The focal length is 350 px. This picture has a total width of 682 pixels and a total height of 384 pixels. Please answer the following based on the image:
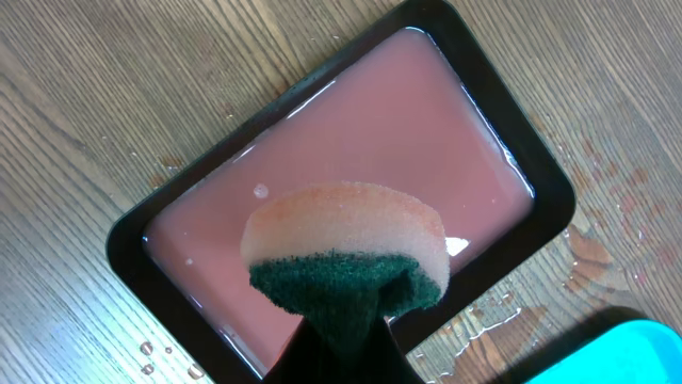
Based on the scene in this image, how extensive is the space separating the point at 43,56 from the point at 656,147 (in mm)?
470

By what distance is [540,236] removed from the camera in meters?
0.244

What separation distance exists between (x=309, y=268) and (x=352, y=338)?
0.016m

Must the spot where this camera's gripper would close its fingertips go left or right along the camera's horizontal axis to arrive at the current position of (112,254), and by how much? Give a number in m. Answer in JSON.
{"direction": "left", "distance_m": 0.138}

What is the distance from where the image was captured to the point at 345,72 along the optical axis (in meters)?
0.248

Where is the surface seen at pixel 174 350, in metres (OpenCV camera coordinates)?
(-0.126, 0.118, 0.257)

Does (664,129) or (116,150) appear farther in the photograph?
(664,129)

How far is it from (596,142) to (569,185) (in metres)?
0.078

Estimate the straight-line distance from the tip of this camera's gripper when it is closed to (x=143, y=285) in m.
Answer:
0.178

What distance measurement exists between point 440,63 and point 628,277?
24.1 cm

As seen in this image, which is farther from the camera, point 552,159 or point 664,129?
point 664,129

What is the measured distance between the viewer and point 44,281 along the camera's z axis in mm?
244

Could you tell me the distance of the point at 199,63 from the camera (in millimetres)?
245

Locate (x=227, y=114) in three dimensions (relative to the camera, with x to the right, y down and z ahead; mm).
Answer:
(-83, -57, 250)

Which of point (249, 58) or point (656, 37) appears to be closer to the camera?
point (249, 58)

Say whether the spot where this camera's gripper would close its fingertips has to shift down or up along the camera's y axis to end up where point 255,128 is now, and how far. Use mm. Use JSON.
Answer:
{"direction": "up", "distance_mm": 76}

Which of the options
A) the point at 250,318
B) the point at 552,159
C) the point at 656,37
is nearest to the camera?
the point at 552,159

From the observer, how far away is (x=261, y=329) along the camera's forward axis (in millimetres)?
257

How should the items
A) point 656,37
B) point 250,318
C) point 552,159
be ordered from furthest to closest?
1. point 656,37
2. point 250,318
3. point 552,159

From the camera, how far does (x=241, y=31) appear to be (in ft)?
0.810

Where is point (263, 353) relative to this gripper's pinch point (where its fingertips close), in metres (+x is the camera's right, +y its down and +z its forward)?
(-0.058, 0.087, 0.163)

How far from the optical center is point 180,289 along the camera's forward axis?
247 millimetres

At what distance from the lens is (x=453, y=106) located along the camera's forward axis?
0.257 metres

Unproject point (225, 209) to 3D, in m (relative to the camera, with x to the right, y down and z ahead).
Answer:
(-0.083, 0.012, 0.247)

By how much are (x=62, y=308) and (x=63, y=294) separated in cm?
1.0

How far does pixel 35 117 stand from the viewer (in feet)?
0.775

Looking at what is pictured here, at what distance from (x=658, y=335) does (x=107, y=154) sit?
0.452 m
